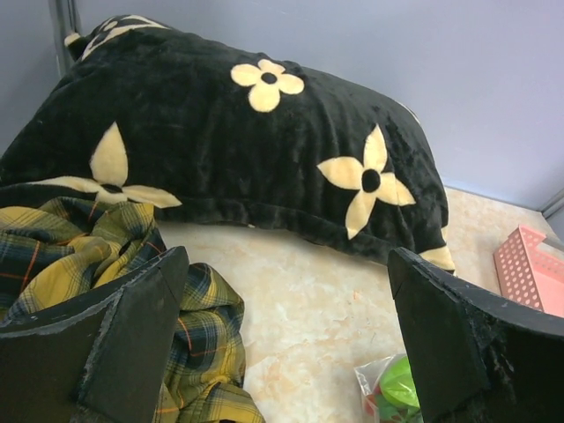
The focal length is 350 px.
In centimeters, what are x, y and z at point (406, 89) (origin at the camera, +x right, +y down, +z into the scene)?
(24.4, -24.9, 69.5)

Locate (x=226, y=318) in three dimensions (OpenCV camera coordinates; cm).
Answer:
(-6.5, 11.5, 37.2)

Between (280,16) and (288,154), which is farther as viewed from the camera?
(280,16)

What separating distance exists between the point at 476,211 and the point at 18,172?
0.875 m

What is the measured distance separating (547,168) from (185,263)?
3.301ft

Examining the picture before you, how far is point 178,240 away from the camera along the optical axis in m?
0.505

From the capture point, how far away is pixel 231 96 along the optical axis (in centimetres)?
44.2

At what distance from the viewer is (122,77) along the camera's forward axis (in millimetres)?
418

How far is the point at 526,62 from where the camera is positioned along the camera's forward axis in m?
0.660

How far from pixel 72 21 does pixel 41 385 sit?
28.10 inches

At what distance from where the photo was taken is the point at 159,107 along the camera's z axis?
0.417m

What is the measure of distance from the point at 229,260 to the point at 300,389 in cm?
19.9

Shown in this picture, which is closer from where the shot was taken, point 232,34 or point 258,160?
point 258,160

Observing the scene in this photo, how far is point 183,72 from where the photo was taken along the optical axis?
1.435ft

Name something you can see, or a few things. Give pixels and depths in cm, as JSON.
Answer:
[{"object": "bag", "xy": [389, 387], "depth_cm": 37.2}]

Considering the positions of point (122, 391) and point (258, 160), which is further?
point (258, 160)

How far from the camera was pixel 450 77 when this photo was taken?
680mm

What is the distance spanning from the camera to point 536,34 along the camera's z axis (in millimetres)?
623
